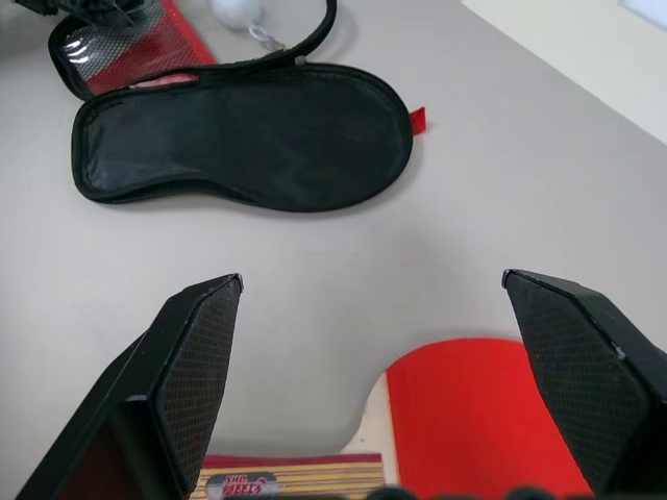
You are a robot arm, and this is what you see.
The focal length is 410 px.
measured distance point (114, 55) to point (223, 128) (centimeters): 12.5
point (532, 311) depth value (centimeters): 9.2
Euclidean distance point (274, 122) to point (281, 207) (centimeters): 7.6
